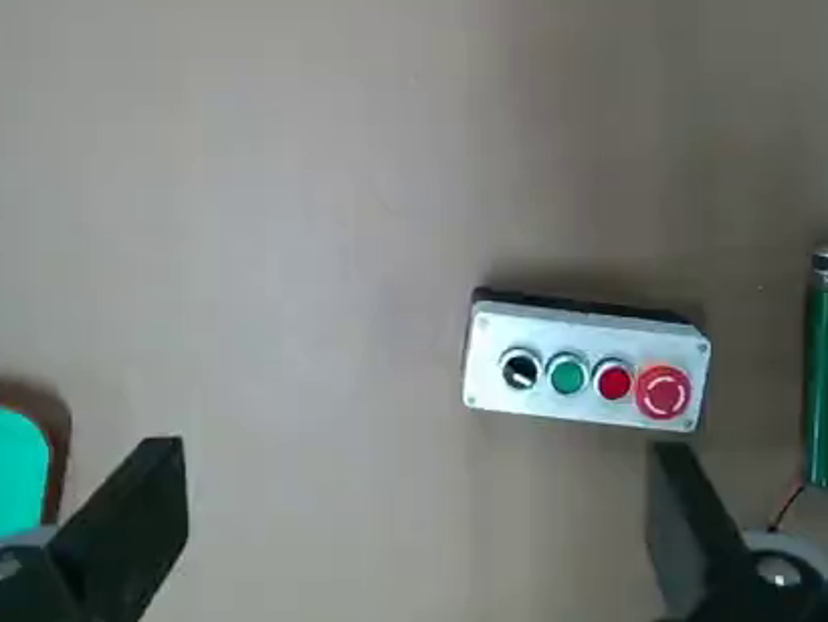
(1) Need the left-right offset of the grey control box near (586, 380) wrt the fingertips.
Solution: 8.7 cm to the right
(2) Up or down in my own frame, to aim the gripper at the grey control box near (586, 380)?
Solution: down
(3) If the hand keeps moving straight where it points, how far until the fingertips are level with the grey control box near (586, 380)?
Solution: 37.9 cm
